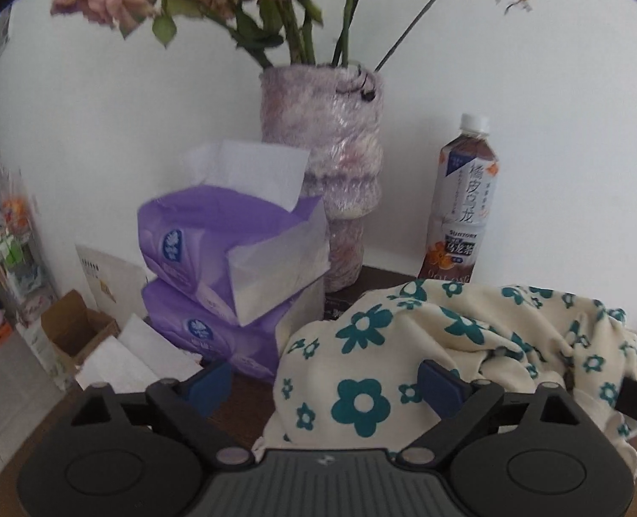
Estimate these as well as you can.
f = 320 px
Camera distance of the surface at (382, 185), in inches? about 14.3 inches
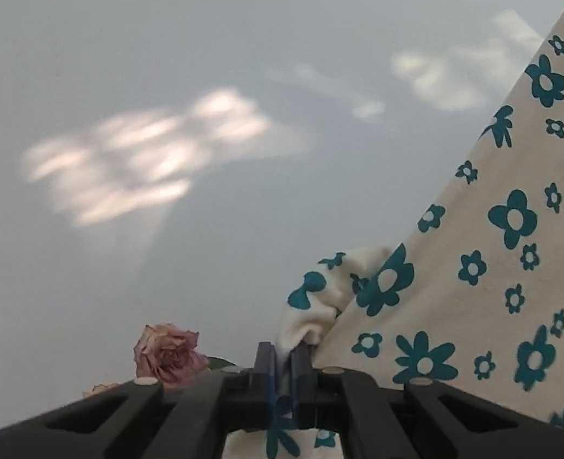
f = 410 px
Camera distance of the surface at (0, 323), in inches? about 27.8 inches
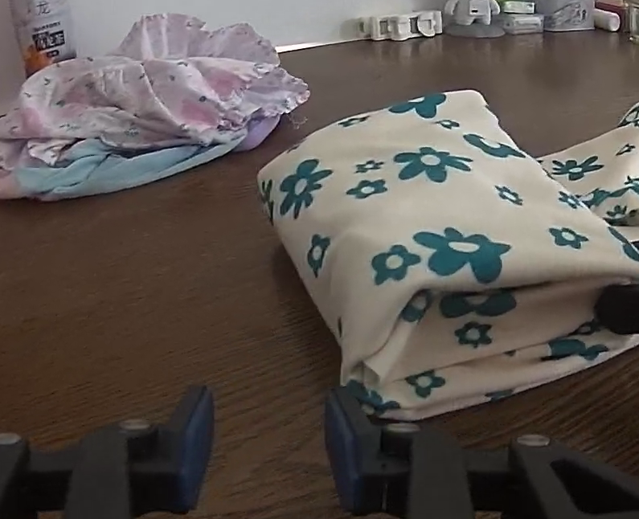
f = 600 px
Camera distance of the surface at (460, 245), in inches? about 7.3 inches
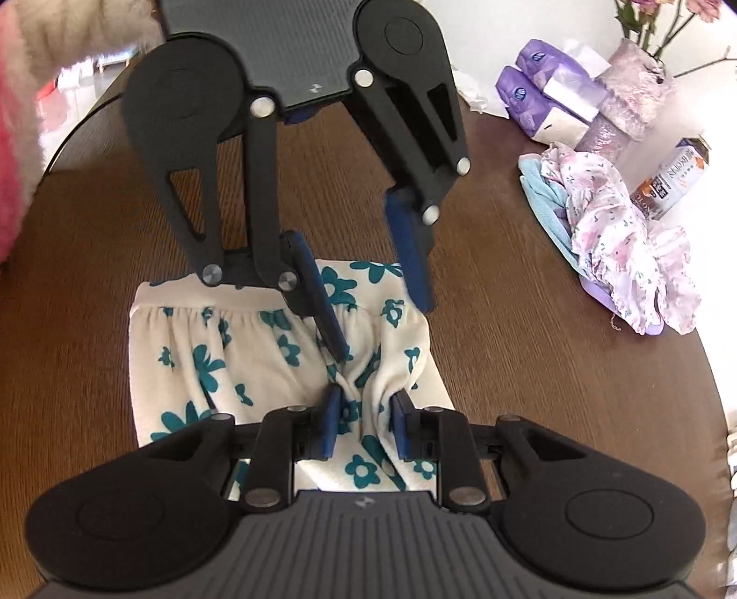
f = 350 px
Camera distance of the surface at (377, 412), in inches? about 5.8 inches
